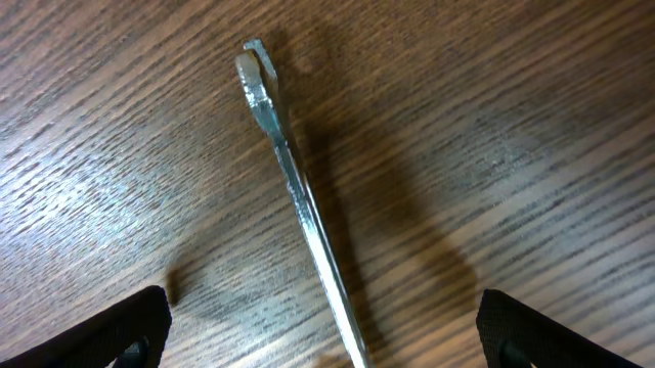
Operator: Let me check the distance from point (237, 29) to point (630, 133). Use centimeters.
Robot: Roughly 10.2 cm.
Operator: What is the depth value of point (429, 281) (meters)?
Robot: Roughly 0.098 m.
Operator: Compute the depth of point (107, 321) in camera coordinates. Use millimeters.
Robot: Roughly 70 mm.
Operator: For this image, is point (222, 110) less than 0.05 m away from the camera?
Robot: No.
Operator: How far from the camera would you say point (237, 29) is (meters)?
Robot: Roughly 0.077 m.
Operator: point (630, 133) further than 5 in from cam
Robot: No.
